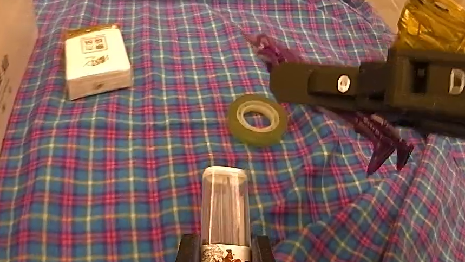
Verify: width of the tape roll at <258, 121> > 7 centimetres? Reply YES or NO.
NO
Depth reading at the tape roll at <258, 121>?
That's 26.7 centimetres.
